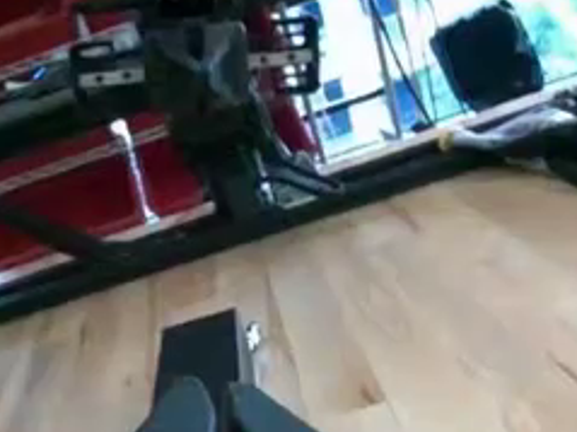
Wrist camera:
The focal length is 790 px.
The surface at (445, 401) and the surface at (230, 18) are 12.9 in apart.
The surface at (276, 68) and the surface at (348, 211) are 7.3 in apart.
The surface at (252, 225) and the surface at (196, 158) are 3.3 in apart.
From the viewpoint of this photo, the surface at (247, 375) is 18.9 in away.
Measured from the camera, the closer of the surface at (196, 158) and the surface at (230, 18) is the surface at (230, 18).
The camera depth at the surface at (252, 225) is 29.8 in.
The surface at (445, 401) is at a depth of 16.7 in.
The surface at (348, 211) has a depth from the camera of 29.9 in.
